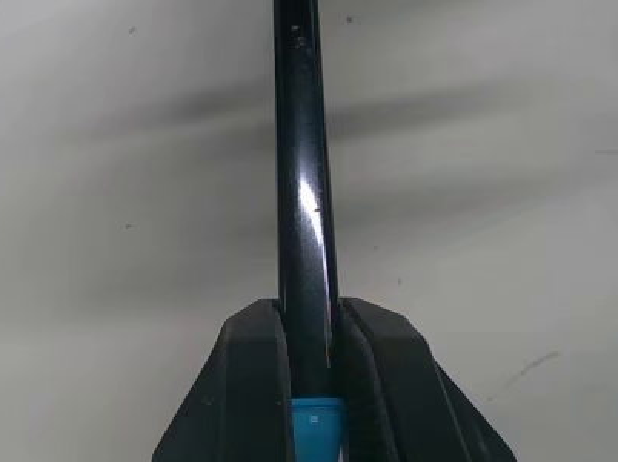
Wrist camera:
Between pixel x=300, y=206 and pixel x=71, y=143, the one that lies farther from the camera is pixel x=71, y=143.
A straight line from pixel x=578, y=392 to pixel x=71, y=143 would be 20.8 centimeters long.
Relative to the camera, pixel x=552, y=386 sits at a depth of 14.7 centimeters.
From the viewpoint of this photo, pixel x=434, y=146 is 19.4 centimeters away.
